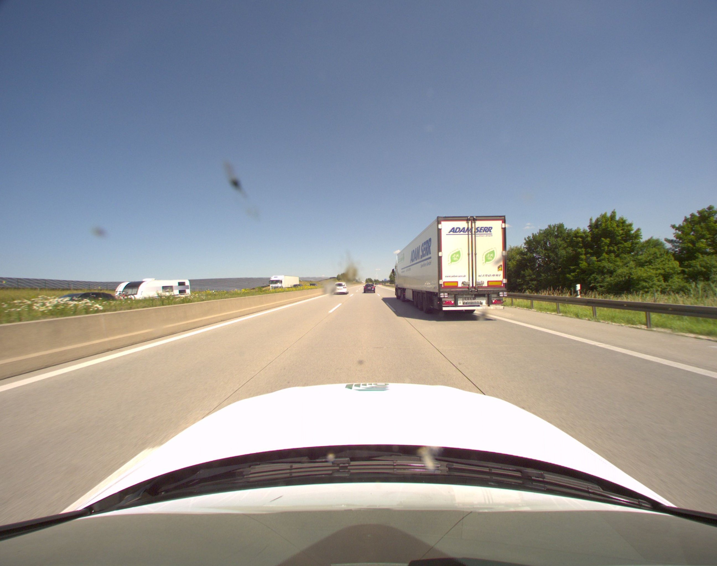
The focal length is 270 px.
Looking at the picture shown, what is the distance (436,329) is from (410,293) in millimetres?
8678

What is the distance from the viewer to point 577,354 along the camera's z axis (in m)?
5.41

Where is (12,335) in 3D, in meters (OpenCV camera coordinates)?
(-6.29, 0.96, 4.80)

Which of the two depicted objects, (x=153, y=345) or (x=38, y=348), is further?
(x=153, y=345)

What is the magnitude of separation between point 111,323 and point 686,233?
43732 mm

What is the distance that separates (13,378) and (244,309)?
913 centimetres

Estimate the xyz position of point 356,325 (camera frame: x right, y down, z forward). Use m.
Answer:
(-0.25, 1.57, 9.58)

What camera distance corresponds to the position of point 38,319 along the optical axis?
18.5ft

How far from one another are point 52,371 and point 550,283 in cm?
4868

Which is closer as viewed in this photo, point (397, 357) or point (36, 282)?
point (397, 357)

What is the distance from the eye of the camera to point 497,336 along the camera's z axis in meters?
7.33

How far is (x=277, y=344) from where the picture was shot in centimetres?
687

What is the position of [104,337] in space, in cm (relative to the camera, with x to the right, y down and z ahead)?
(-619, 132, 643)

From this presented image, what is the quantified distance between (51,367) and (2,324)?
1.05 m

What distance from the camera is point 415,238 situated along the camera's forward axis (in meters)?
14.8

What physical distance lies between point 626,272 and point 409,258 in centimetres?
2768

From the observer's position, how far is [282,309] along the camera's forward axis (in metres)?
16.6

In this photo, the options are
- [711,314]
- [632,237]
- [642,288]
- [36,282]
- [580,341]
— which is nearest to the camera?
[580,341]

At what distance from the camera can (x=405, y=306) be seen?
17244 mm

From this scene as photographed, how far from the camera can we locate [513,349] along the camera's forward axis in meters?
5.91

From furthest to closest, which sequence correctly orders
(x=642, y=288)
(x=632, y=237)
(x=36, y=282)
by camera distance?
(x=36, y=282) → (x=632, y=237) → (x=642, y=288)

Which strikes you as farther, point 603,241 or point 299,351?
point 603,241

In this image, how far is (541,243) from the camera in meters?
42.7
